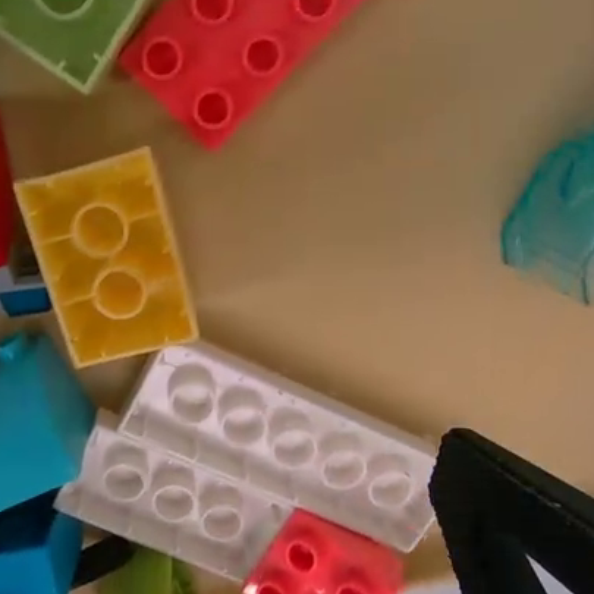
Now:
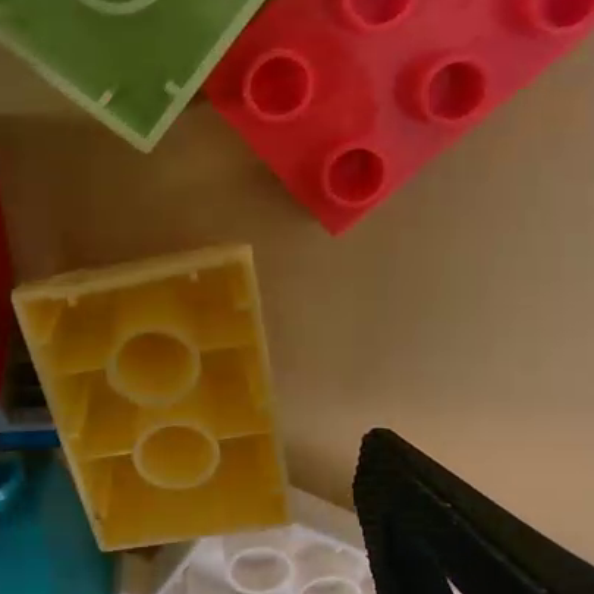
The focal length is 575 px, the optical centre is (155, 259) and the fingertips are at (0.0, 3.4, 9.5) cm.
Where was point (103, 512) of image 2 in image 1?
[76, 337]
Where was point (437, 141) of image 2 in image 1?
[257, 86]
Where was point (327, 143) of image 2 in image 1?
[194, 90]
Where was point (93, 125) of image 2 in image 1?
[59, 94]
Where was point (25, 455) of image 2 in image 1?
[26, 326]
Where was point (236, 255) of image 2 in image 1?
[141, 151]
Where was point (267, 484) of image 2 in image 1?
[177, 310]
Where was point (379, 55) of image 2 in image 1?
[216, 38]
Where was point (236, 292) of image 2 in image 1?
[143, 175]
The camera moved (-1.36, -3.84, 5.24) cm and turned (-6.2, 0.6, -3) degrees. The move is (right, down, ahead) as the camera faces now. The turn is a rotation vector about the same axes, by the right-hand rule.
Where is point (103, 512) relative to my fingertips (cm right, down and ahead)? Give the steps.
Match in image 1: (76, 337)
Lens distortion: small
Corrected for the turn = (76, 337) rotated by (6.2, -0.6, 3) degrees = (68, 270)
Disparity in y = 270 - 512 = -242 px
Pixels from centre = 270 - 259 = 11 px
Depth = (focal length × move down - pixels from centre × move ahead) / disparity = (575 × (-3.84) - 11 × 5.24) / (-242) = (-2208 - 57.64) / (-242) = -2265.64 / (-242) = 9.4 cm
Right of the camera = (x - centre x) × depth / focal length = (103 - 155) × 9.4 / 575 = -0.9 cm
Down from the camera = (y - centre y) × depth / focal length = (512 - 259) × 9.4 / 575 = 4.1 cm
From the fingertips = (right, down, depth) - fingertips = (-0.9, 4.1, 9.4) - (0.0, 3.4, 9.5) = (-0.9, 0.7, -0.1) cm
Is that point where the fingertips would close? yes
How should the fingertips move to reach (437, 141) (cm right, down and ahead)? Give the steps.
Match in image 1: (257, 86)
Lens distortion: small
Corrected for the turn = (257, 86) rotated by (6.2, -0.6, 3) degrees = (266, 22)
Disparity in x = 266 - 437 = -171 px
Pixels from centre = 266 - 155 = 111 px
Depth = (focal length × move right - pixels from centre × move ahead) / disparity = (575 × (-1.36) - 111 × 5.24) / (-171) = (-782 - 581.64) / (-171) = -1363.64 / (-171) = 8.0 cm
Right of the camera = (x - centre x) × depth / focal length = (437 - 155) × 8.0 / 575 = 3.9 cm
Down from the camera = (y - centre y) × depth / focal length = (141 - 259) × 8.0 / 575 = -1.6 cm
From the fingertips = (right, down, depth) - fingertips = (3.9, -1.6, 8.0) - (0.0, 3.4, 9.5) = (3.9, -5.0, -1.5) cm
Is that point where the fingertips would close? no
